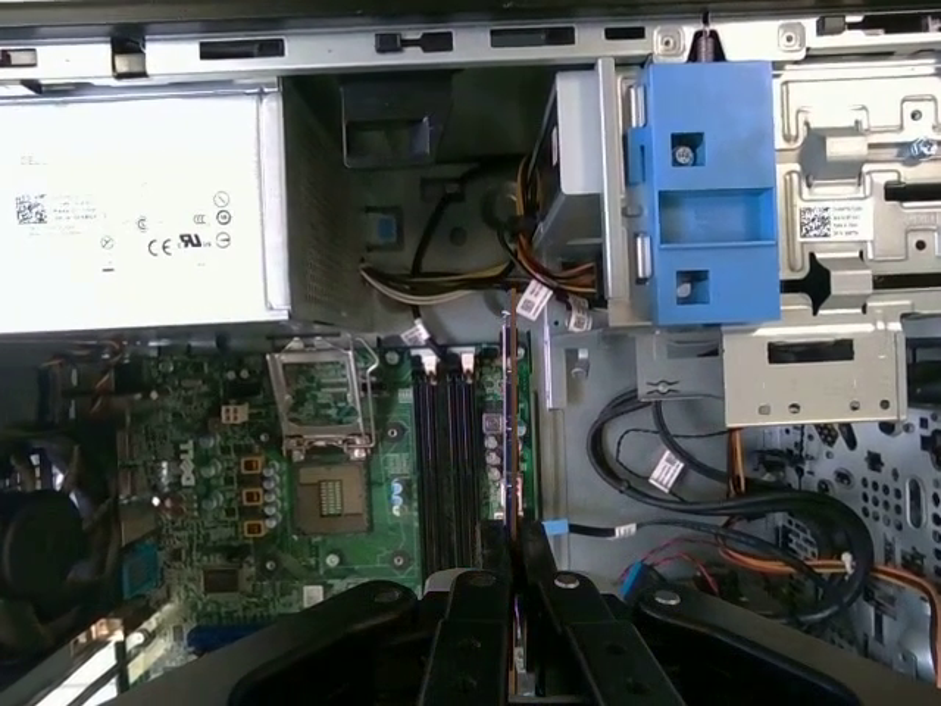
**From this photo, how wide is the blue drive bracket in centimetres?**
4.5

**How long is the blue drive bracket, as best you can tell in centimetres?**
8.2

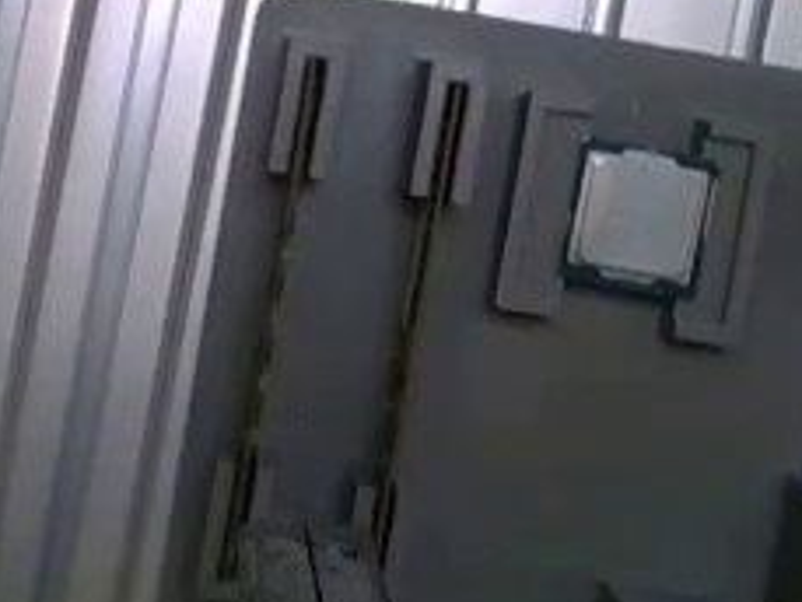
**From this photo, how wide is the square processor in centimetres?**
3.3

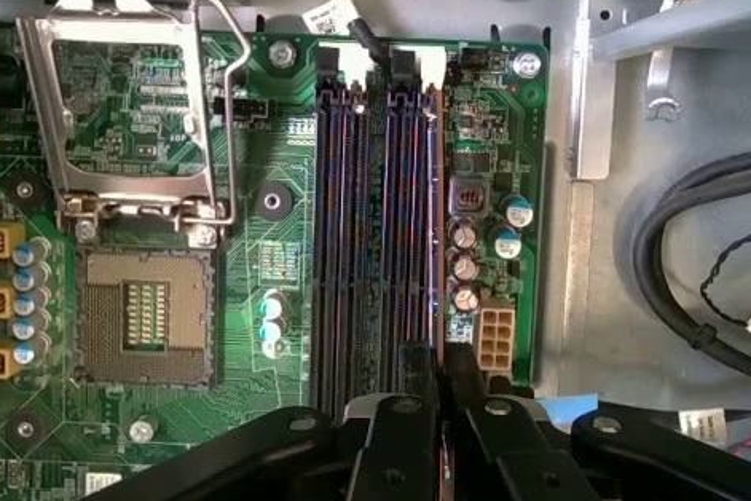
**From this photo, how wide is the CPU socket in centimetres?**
4.0

